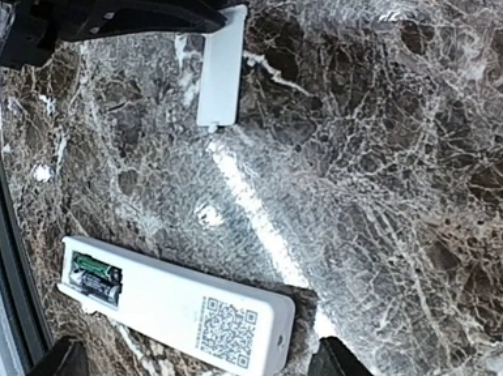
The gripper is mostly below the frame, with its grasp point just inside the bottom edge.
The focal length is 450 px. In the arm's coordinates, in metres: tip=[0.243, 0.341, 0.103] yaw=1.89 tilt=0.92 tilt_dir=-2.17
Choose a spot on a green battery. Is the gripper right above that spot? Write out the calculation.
Green battery: pixel (82, 263)
Spot straight below the gripper: (347, 305)
Offset right in the image ~ -0.148 m
Offset up in the image ~ 0.015 m
Image right, in the arm's axes = (cos(yaw), sin(yaw)) = (cos(1.89), sin(1.89)) = (-0.314, 0.949)
Image up, in the arm's axes = (-sin(yaw), cos(yaw)) = (-0.949, -0.314)
Move = offset right * image right + offset up * image up = -0.148 * (-0.314, 0.949) + 0.015 * (-0.949, -0.314) = (0.032, -0.145) m
Target = tip + move = (0.243, 0.341) + (0.032, -0.145) = (0.275, 0.196) m
Distance to move = sqrt(0.032**2 + (-0.145)**2) = 0.148 m
Lined up (within 0.02 m)? 0.148 >= 0.02, so no
